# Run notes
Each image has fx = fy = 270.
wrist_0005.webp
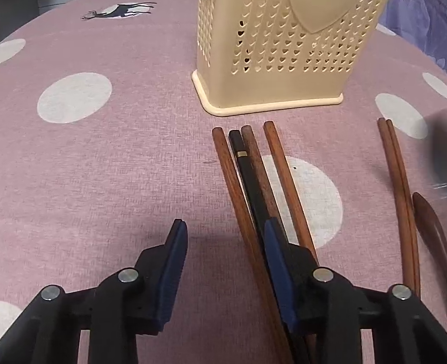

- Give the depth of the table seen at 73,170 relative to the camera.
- Approx. 0.15 meters.
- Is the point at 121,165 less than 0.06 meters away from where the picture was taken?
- No.
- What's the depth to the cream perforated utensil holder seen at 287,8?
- Approx. 0.13 meters.
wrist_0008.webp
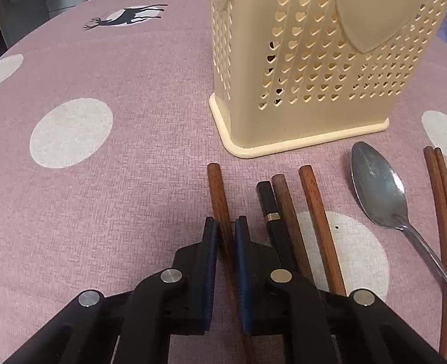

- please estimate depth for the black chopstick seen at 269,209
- Approx. 0.13 meters.
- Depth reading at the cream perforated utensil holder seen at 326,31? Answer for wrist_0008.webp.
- Approx. 0.09 meters.
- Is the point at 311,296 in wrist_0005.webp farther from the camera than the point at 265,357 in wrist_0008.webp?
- No.
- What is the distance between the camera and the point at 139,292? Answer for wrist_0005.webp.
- Approx. 0.08 meters.
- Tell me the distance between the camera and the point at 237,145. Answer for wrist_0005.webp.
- Approx. 0.17 meters.
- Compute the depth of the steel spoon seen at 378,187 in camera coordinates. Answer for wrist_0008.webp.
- Approx. 0.13 meters.
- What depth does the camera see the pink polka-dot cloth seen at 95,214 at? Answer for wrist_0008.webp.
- Approx. 0.13 meters.
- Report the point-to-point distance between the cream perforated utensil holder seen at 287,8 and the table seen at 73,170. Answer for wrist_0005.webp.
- Approx. 0.17 meters.
